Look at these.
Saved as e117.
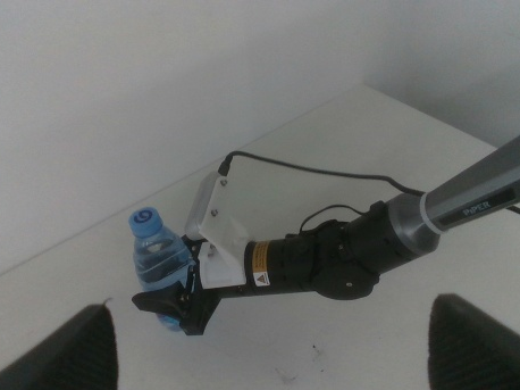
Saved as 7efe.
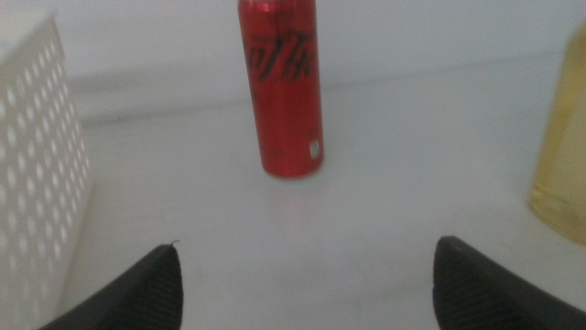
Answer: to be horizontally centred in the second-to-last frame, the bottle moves right.
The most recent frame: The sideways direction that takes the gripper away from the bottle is left.
